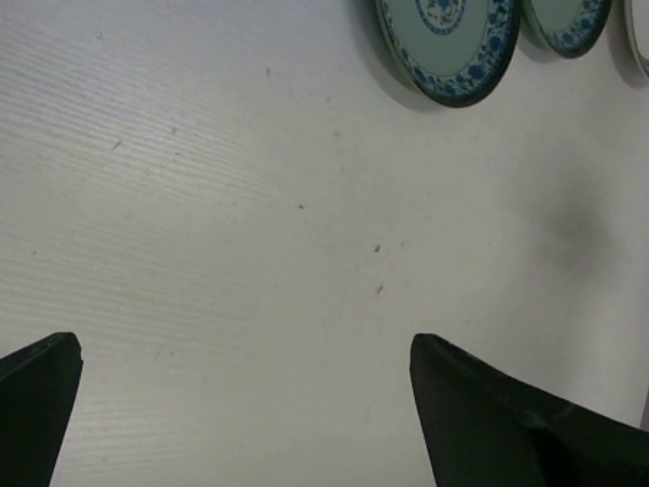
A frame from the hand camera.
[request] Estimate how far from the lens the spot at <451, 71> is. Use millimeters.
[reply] ~379 mm
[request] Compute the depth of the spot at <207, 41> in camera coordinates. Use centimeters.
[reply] ~26.3 cm
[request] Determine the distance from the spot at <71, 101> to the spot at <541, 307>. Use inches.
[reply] ~16.7 in
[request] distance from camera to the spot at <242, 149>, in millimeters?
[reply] ~281 mm
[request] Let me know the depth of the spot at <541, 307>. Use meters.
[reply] ~0.510 m
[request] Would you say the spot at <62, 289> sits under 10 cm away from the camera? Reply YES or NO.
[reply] NO
